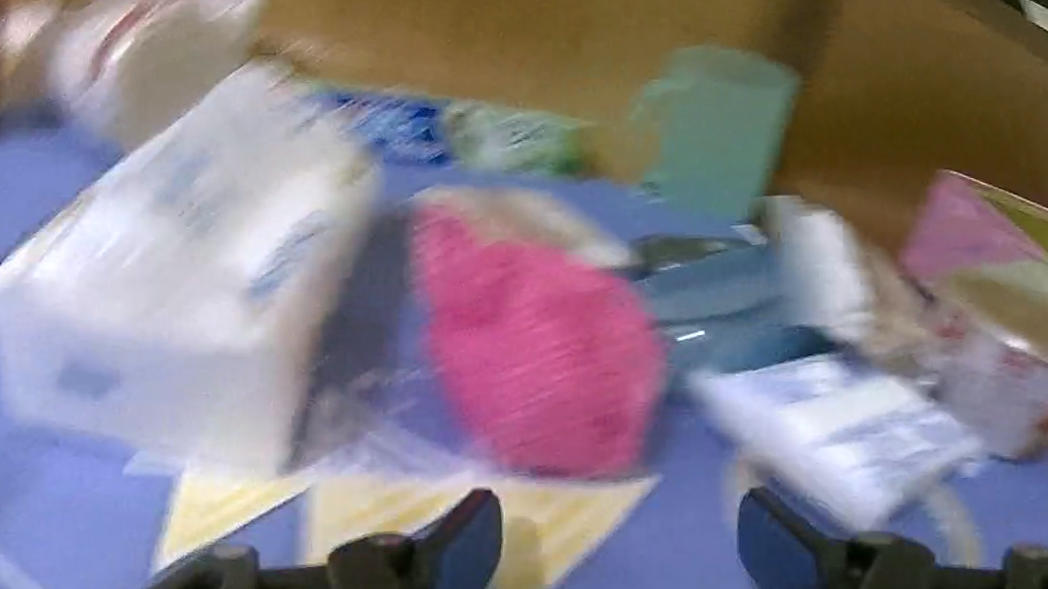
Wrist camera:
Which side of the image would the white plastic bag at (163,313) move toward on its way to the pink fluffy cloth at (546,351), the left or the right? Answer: right
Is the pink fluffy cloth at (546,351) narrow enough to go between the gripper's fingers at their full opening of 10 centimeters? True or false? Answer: True.
